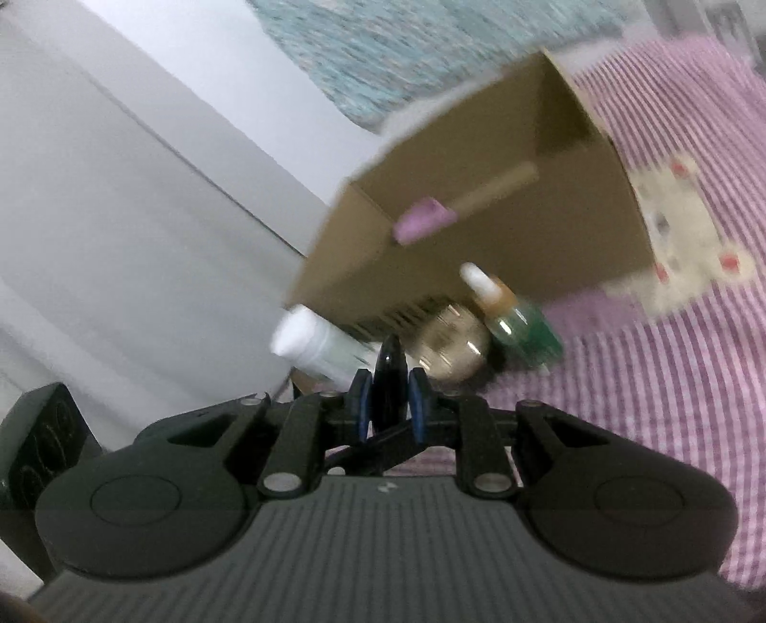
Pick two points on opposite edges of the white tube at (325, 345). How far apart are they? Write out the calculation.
Actual size ≈ 4.6 cm
Endpoints: (310, 374), (336, 326)
Size in the image = √((336 - 310)² + (374 - 326)²) = 55 px
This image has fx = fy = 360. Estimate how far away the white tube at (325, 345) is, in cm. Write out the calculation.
Depth = focal length × actual size / size in the image = 360 × 4.6 / 55 = 30.1 cm
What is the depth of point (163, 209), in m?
1.008
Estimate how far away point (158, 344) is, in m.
0.946
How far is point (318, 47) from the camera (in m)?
1.155
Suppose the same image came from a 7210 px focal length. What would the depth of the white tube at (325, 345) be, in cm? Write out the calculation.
Depth = focal length × actual size / size in the image = 7210 × 4.6 / 55 = 603.0 cm
